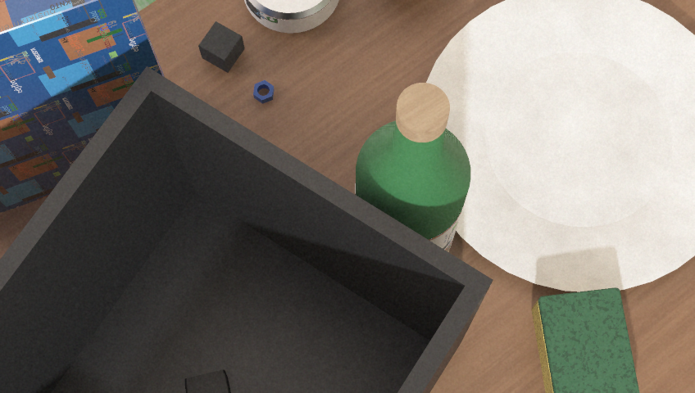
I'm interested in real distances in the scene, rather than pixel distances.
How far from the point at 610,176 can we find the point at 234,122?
360 mm

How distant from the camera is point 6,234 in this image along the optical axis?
3.069 feet

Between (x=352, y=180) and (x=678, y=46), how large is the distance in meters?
0.299

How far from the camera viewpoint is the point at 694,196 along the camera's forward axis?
3.052 feet

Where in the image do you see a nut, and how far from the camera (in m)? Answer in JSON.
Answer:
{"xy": [261, 86], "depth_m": 0.967}

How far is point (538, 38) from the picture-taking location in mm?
975

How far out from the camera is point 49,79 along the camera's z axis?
761 mm

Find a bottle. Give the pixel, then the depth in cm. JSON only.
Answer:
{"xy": [417, 166], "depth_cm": 69.4}

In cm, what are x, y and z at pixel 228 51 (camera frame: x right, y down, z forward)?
(-9.9, -12.0, 95.4)

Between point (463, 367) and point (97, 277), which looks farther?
point (463, 367)

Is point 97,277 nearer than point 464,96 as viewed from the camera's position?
Yes

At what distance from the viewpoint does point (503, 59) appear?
0.970 meters

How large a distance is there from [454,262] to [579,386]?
8.46 inches

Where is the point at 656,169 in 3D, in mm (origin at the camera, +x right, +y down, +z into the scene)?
(255, -22, 945)

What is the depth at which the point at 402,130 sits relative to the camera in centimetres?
65.2

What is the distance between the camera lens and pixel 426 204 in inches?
28.56

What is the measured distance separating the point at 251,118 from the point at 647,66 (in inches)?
13.27

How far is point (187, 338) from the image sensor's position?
906 millimetres
